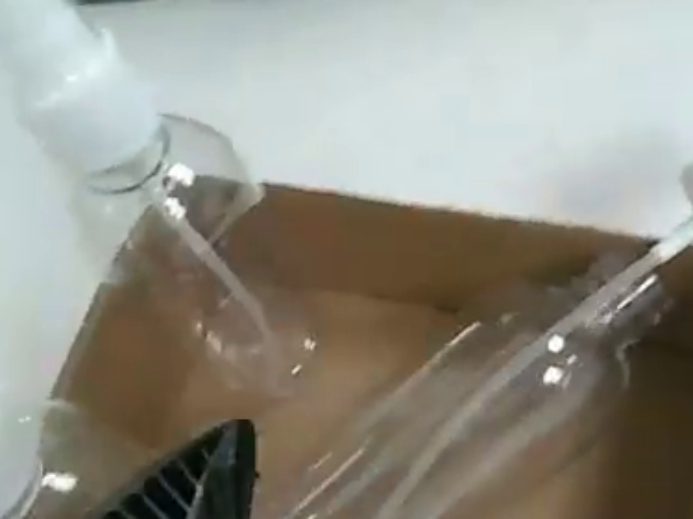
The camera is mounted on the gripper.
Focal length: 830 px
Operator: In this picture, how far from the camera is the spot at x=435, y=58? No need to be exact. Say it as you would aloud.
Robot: thirty-three centimetres
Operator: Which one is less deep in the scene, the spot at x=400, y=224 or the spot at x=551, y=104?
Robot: the spot at x=400, y=224
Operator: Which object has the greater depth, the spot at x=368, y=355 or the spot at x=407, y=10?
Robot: the spot at x=407, y=10
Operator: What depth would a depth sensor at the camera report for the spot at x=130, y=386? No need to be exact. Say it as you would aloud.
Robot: twenty-five centimetres
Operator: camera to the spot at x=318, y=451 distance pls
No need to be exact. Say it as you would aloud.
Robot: twenty-six centimetres
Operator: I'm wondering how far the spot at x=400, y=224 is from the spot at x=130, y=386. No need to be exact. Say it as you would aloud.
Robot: ten centimetres
